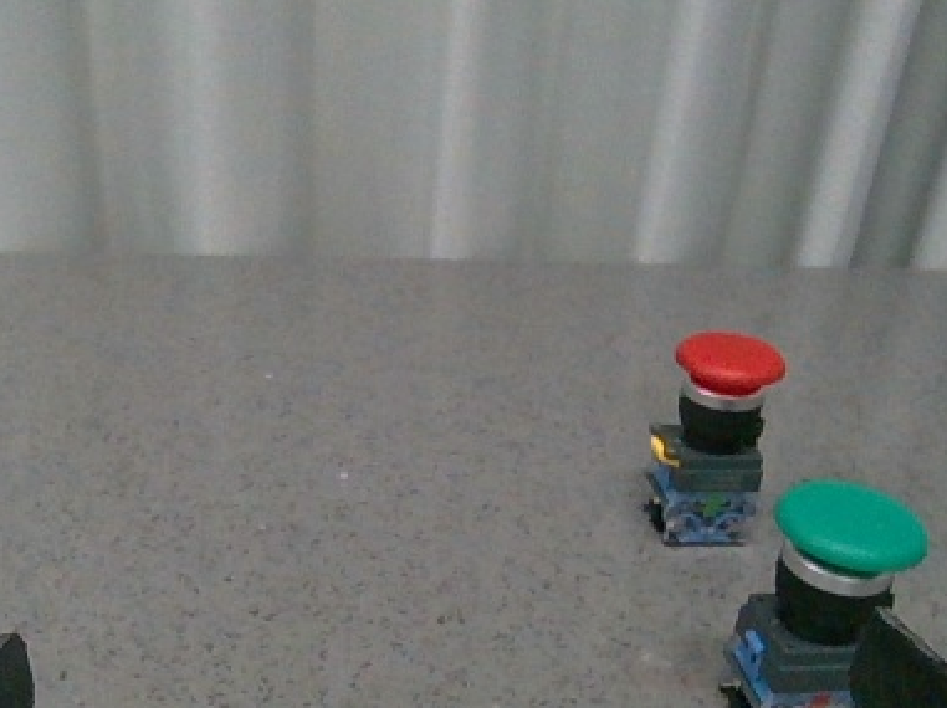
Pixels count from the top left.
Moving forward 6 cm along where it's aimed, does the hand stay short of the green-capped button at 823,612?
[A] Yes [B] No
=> A
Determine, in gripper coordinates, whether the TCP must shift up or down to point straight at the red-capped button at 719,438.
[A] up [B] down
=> B
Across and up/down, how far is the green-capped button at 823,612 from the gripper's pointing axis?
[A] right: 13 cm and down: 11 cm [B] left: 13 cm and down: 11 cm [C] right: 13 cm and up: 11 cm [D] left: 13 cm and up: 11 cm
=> A
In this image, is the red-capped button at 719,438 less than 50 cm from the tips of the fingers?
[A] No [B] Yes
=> B
